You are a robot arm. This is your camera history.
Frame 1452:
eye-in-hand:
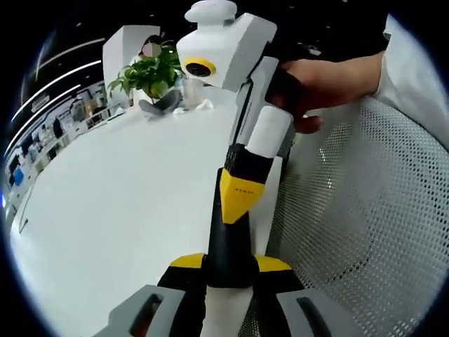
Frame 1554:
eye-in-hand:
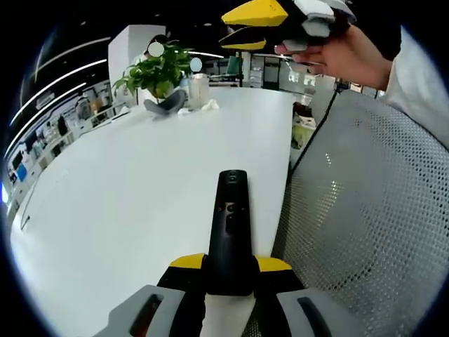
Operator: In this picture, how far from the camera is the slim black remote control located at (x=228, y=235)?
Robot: 4.5 in
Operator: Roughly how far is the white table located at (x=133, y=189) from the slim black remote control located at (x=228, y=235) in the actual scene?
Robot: 6.8 in
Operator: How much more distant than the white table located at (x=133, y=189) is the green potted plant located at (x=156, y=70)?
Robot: 7.9 in
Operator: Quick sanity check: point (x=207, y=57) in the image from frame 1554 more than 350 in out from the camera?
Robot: no
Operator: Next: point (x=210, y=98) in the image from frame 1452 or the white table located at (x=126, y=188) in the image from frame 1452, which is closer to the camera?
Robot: the white table located at (x=126, y=188) in the image from frame 1452
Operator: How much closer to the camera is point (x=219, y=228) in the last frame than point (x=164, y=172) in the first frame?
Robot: 4.0 in
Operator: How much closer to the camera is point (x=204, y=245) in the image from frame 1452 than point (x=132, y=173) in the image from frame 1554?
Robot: 3.5 in
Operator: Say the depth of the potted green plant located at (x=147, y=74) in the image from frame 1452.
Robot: 15.3 in
